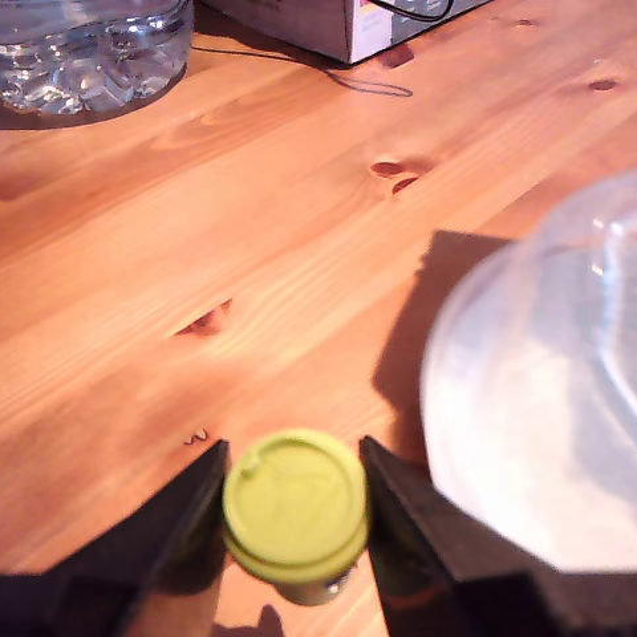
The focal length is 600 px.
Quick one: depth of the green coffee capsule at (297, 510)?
4.2 in

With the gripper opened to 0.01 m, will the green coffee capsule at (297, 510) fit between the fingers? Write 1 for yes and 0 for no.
0

